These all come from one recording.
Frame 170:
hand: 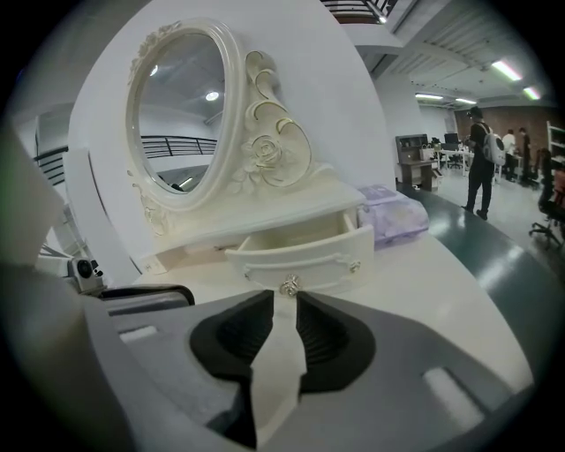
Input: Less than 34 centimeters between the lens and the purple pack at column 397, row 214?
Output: Yes.
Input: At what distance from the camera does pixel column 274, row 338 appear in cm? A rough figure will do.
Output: 12
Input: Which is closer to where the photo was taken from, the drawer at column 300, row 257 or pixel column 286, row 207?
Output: drawer at column 300, row 257
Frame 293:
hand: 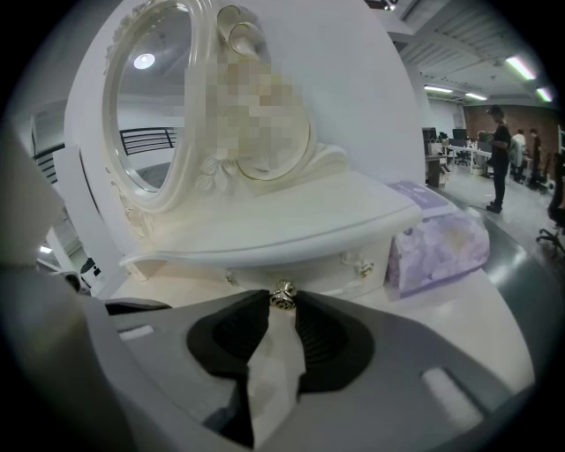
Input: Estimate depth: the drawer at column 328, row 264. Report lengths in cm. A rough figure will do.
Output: 9
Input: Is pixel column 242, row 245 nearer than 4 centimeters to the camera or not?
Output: No.
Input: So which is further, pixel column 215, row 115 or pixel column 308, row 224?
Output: pixel column 215, row 115
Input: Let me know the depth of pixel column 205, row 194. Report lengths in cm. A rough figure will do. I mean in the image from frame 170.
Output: 31
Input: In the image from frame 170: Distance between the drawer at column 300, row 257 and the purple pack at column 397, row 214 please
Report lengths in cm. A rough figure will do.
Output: 15
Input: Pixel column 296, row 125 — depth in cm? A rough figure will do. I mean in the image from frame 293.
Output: 14
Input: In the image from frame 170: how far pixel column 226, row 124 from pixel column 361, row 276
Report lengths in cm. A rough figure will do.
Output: 35
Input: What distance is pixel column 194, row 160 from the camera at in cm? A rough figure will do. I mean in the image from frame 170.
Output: 409
